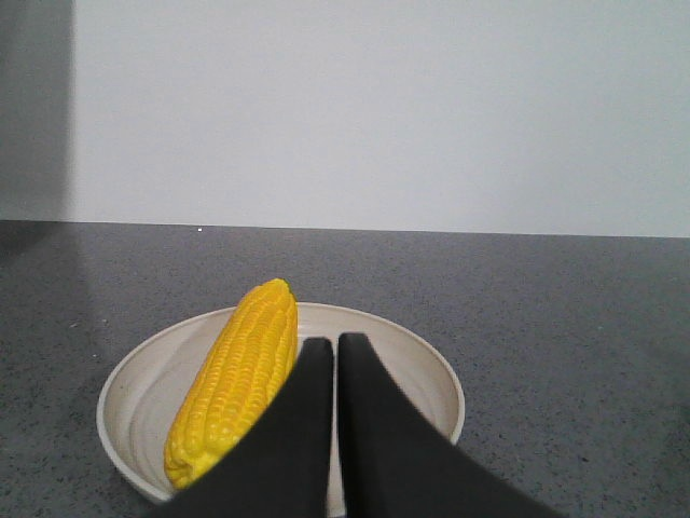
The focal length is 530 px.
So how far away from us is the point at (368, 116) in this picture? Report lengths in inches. 24.6 inches
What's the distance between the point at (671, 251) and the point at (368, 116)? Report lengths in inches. 15.2 inches
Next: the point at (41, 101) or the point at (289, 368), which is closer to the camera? the point at (289, 368)
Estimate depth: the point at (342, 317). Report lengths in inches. 14.9 inches
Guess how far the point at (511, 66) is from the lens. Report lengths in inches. 24.1 inches
